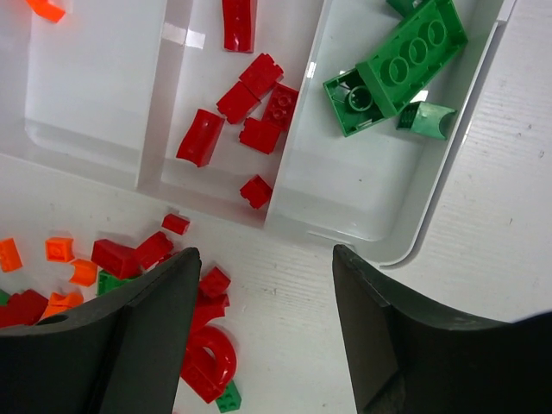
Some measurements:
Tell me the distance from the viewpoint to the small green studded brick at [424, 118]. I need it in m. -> 0.172
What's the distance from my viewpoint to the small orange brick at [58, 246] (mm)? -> 246
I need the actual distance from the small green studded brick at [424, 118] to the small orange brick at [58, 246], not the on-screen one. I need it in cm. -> 25.7
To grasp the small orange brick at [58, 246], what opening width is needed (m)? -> 0.019
